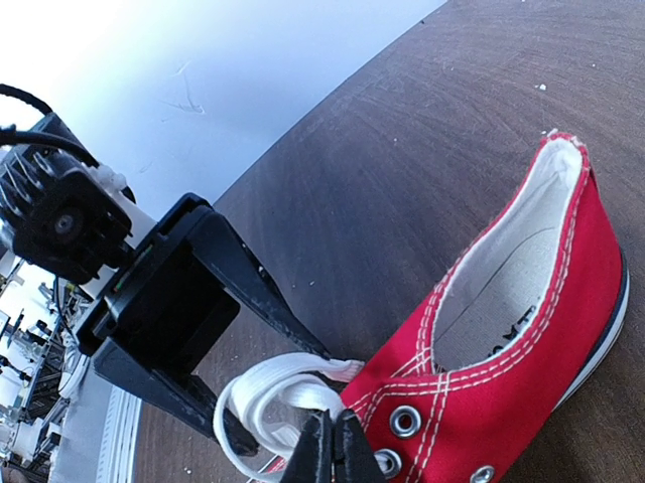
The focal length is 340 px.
In this photo, does the spot at column 119, row 36 lie less than 26 centimeters from the point the shot was taken from? (yes/no)
Answer:
No
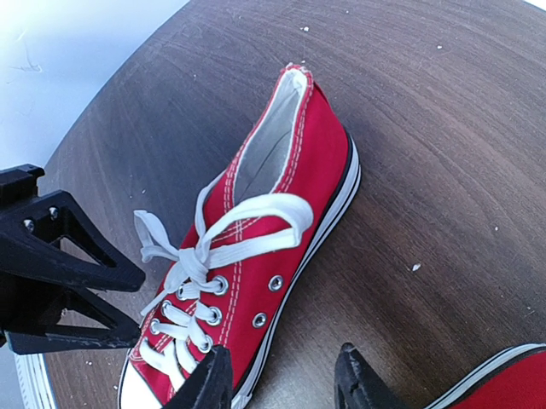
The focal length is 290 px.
In this photo, does the spot at column 231, row 71 lie less than 20 centimeters from the point the shot was taken from? (yes/no)
Answer:
No
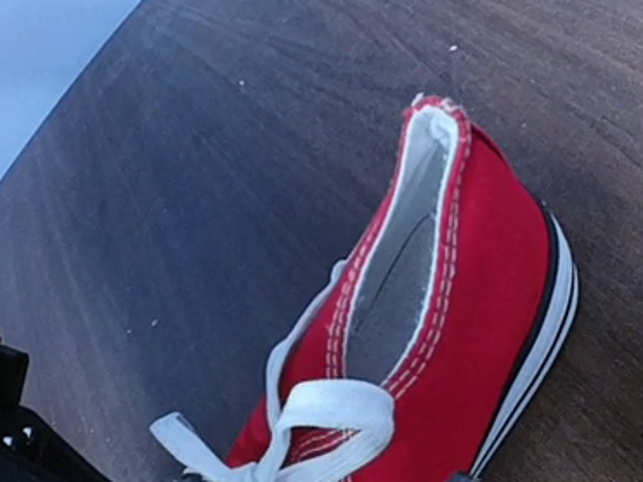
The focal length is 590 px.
In this photo, does the spot at column 153, row 356 lie less than 50 centimeters from the point the shot was taken from? (yes/no)
Answer:
Yes
